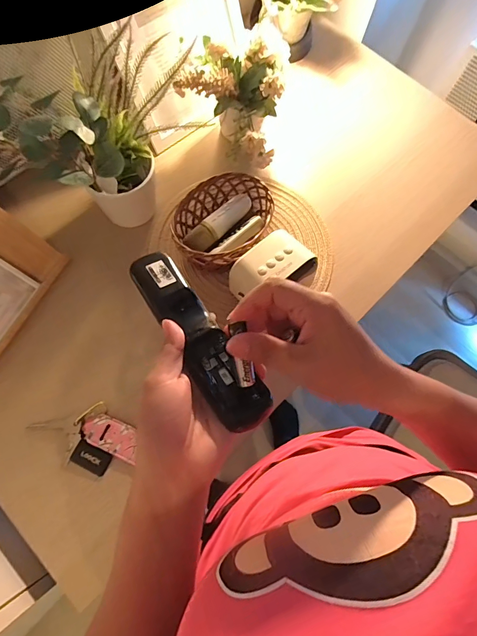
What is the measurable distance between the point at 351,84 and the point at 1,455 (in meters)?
0.842

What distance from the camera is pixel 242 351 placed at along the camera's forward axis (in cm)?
26.1

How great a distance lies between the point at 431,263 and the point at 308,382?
1.311 meters

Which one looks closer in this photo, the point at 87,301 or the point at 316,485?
the point at 316,485

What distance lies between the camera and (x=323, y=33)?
0.719 meters

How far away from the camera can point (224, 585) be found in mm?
205

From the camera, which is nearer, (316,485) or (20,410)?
(316,485)

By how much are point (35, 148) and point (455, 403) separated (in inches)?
18.96

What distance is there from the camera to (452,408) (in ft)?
0.872

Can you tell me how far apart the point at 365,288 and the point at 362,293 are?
0.011 meters

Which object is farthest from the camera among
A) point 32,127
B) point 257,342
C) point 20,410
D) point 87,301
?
point 87,301

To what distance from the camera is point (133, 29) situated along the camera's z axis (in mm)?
533

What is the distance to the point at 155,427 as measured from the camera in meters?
0.251

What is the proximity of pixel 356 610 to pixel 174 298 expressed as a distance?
265 millimetres

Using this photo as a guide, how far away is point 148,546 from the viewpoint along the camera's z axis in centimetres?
24.5

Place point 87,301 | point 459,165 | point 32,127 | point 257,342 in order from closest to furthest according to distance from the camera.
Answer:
1. point 257,342
2. point 32,127
3. point 87,301
4. point 459,165

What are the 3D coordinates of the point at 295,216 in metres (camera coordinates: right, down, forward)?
(0.096, -0.168, 0.617)

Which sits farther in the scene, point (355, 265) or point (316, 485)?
point (355, 265)

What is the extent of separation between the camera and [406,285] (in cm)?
132.7

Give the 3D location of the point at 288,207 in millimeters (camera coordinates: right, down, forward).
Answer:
(85, -185, 623)

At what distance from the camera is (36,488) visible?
47.8 cm

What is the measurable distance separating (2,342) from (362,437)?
493 mm

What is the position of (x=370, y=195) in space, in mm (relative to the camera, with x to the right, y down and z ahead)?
(237, -221, 667)
